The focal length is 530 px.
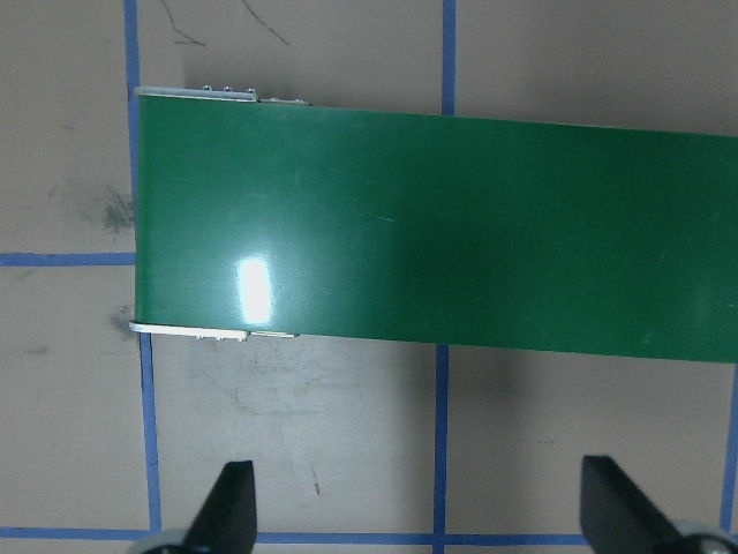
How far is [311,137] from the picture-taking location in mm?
347

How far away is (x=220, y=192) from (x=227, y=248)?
0.04 m

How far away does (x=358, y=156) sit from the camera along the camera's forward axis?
34.8cm

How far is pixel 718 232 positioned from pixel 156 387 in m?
0.44

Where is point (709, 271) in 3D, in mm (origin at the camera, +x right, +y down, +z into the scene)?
(228, -3, 361)

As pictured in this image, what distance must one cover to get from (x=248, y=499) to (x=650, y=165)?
0.33m

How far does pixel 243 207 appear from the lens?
0.35 m

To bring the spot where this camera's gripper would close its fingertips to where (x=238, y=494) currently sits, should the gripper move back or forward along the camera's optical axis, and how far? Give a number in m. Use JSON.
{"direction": "back", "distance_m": 0.032}

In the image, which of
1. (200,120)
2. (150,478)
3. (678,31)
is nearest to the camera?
(200,120)

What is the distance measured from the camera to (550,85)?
40.8 cm

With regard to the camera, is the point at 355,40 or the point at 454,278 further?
the point at 355,40

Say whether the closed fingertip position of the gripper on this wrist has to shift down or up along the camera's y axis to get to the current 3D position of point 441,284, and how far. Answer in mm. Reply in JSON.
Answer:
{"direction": "up", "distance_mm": 53}

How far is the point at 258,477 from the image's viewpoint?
0.45 metres

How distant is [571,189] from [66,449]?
1.468ft

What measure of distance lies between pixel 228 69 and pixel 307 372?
0.24m

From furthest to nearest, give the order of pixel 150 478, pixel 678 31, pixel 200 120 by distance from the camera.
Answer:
pixel 150 478, pixel 678 31, pixel 200 120

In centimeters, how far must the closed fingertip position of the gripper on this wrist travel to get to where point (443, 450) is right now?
29.8

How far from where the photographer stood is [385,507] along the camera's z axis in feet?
1.47

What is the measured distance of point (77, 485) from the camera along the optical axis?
450 millimetres

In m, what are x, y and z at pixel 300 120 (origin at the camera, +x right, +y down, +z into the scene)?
(-0.048, -0.100, 0.345)

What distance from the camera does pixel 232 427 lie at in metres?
0.44

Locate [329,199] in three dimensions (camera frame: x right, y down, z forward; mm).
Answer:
(-30, -51, 352)

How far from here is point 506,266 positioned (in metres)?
0.36

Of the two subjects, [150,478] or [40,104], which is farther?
[150,478]

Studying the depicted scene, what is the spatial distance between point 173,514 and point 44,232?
256 millimetres

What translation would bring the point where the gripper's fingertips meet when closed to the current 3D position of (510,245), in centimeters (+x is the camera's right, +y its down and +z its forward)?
(7.9, -7.9, 19.4)

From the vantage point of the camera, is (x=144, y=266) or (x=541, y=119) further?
(x=541, y=119)
